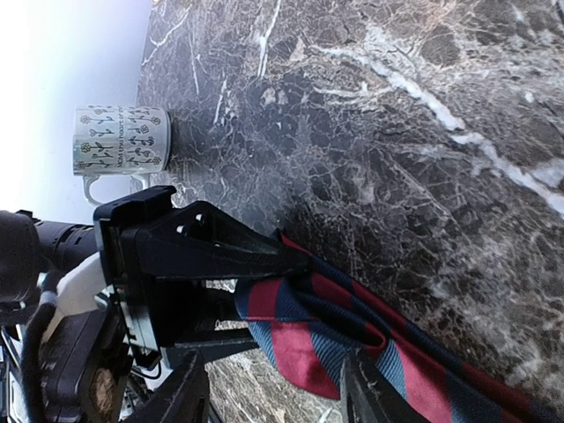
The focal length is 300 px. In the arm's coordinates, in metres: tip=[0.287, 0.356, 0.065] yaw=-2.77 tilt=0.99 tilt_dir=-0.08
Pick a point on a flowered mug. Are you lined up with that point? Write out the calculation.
Flowered mug: at (120, 140)
Going straight down, the gripper lands at: (331, 341)
Gap right in the image ≈ -0.276 m
Gap up in the image ≈ 0.117 m
Image right, in the arm's axes = (cos(yaw), sin(yaw)) = (cos(-2.77), sin(-2.77)) = (-0.932, -0.363)
Image up, in the arm's axes = (-sin(yaw), cos(yaw)) = (0.363, -0.932)
Move = gap right × image right + gap up × image up = -0.276 × (-0.932, -0.363) + 0.117 × (0.363, -0.932) = (0.300, -0.009) m
Goal = tip + move = (0.287, 0.356) + (0.300, -0.009) = (0.587, 0.347) m
Length of the move = √(0.300² + (-0.009)²) = 0.300 m
Lined up (within 0.02 m)? 0.300 ≥ 0.02, so no
